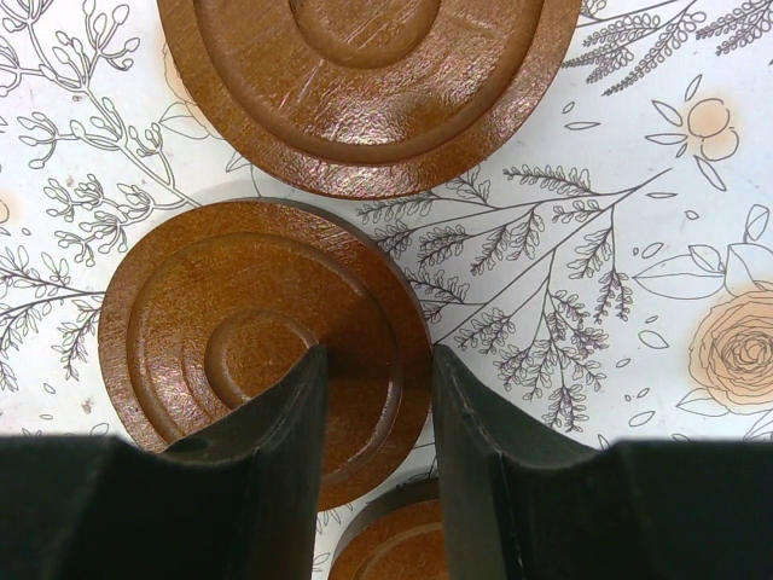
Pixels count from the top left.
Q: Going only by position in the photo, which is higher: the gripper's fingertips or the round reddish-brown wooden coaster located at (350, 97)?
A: The round reddish-brown wooden coaster located at (350, 97) is higher in the photo.
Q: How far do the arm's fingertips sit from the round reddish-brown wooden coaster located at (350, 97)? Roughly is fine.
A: 0.08 metres away.
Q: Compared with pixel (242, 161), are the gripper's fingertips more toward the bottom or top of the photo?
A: The gripper's fingertips are nearer the bottom of the photo than pixel (242, 161).
